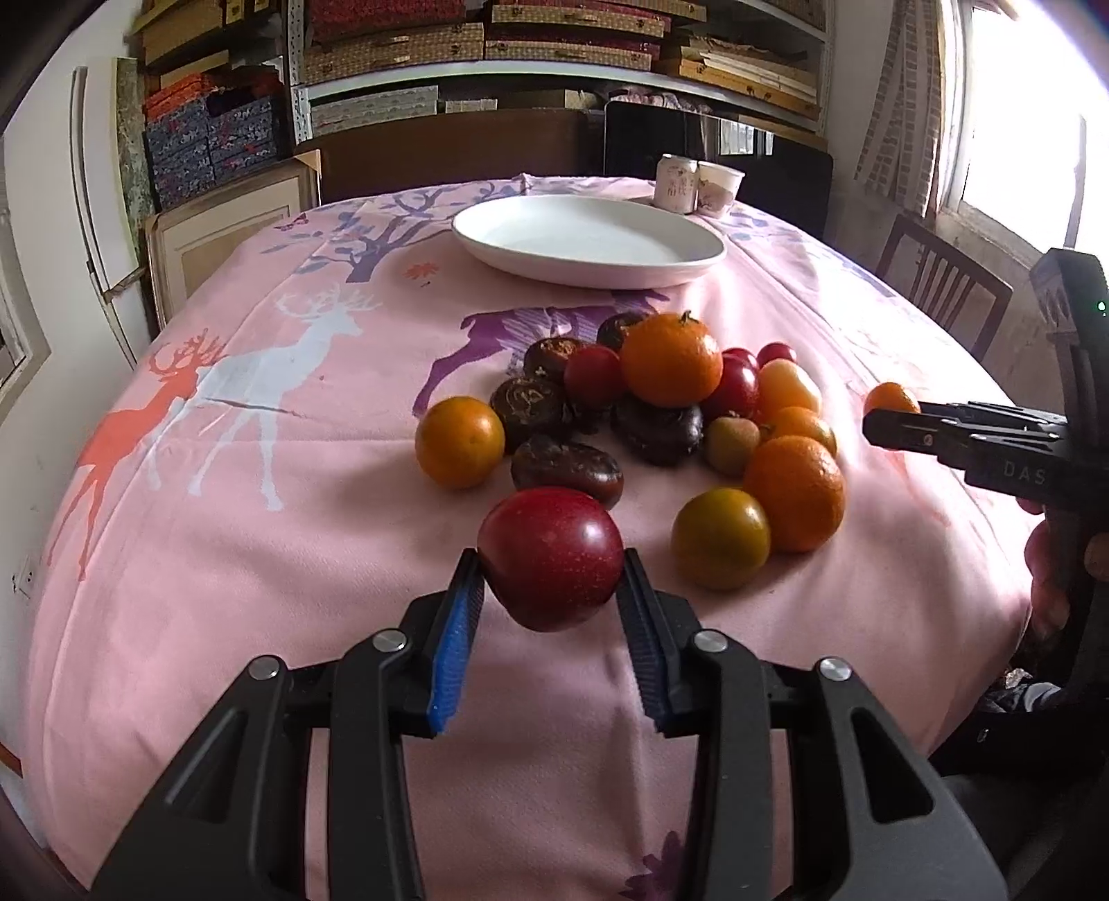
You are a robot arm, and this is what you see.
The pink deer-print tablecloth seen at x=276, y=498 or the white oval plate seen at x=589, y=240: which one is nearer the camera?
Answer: The pink deer-print tablecloth, it seems.
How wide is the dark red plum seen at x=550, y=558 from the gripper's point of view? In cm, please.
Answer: Around 3.6 cm, I'd say.
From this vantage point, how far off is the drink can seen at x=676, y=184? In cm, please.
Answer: Somewhere near 52.0 cm.
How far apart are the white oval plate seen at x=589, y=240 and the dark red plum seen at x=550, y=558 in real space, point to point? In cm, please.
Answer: roughly 39.7 cm
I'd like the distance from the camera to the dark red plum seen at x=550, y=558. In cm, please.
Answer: Looks like 9.9 cm.
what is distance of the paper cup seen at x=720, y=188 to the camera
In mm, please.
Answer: 515 mm.
